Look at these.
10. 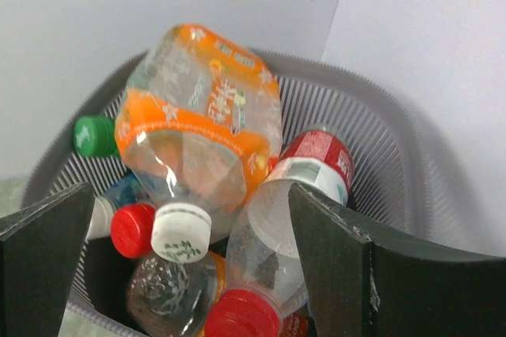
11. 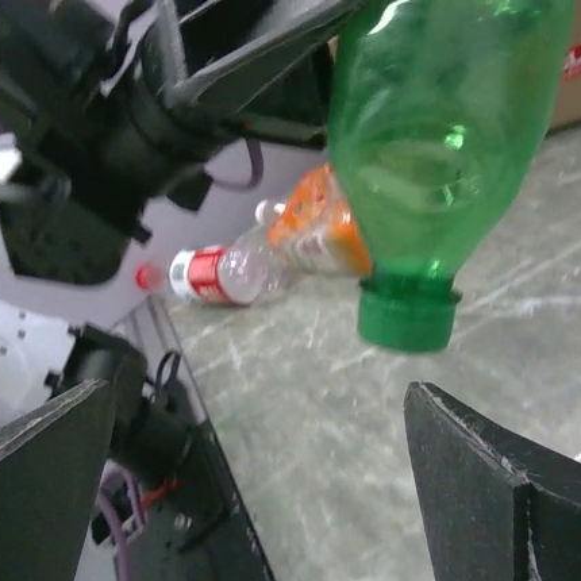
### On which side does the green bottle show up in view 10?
left

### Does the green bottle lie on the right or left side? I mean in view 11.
right

